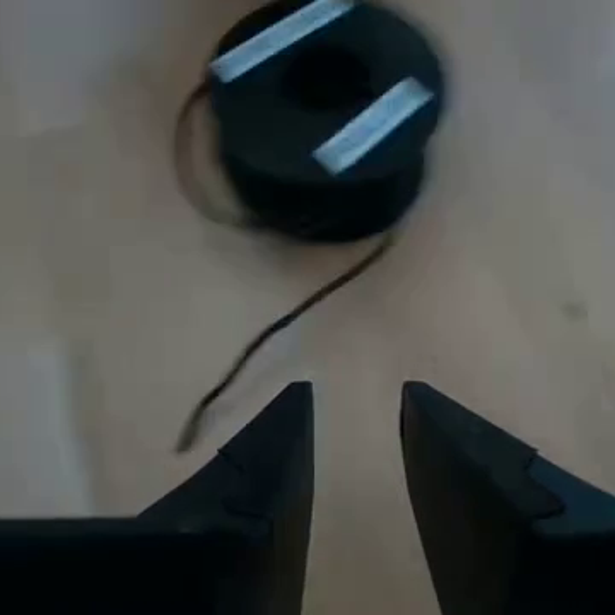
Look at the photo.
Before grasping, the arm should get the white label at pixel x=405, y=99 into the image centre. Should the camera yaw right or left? right
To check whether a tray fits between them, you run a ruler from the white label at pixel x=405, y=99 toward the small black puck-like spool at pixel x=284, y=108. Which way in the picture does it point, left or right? left
